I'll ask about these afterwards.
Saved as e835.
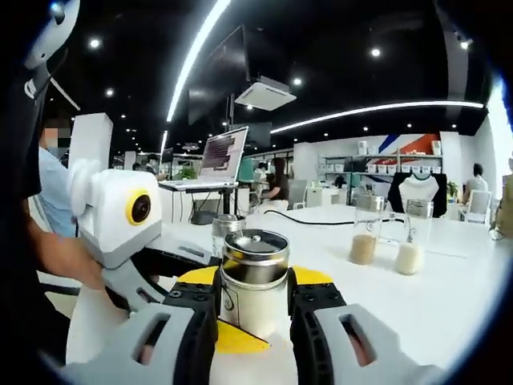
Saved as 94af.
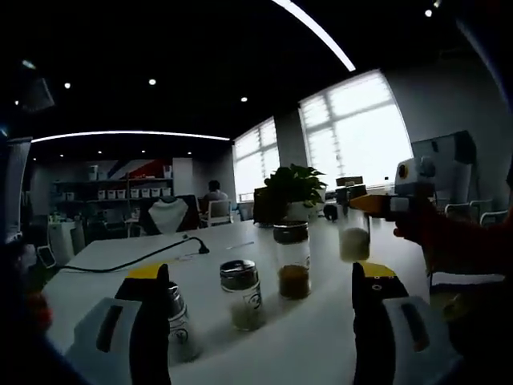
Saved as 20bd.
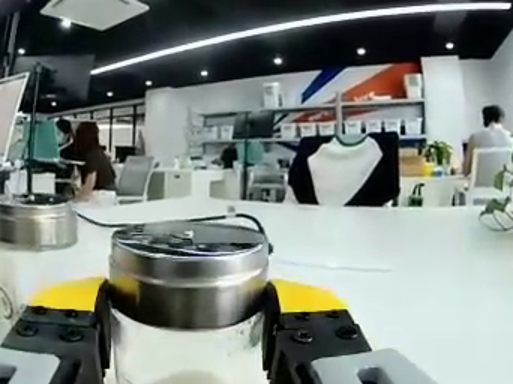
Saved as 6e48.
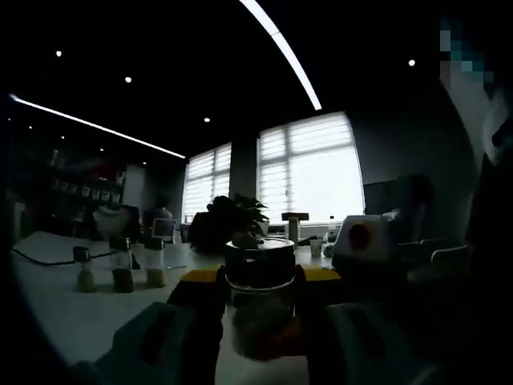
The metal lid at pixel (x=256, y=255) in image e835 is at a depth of 9.0 centimeters.
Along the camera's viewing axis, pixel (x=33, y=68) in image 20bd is 148.9 centimeters out.
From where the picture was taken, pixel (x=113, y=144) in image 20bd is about 525.0 centimeters away.
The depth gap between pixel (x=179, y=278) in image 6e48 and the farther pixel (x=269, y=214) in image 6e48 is 236.8 centimeters.
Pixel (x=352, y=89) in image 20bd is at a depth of 494.2 centimeters.
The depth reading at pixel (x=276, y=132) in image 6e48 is 299.4 centimeters.
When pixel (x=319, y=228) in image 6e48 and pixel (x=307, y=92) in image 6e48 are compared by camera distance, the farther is pixel (x=319, y=228) in image 6e48.
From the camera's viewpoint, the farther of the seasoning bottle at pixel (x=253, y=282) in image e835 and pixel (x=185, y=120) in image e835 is pixel (x=185, y=120) in image e835.
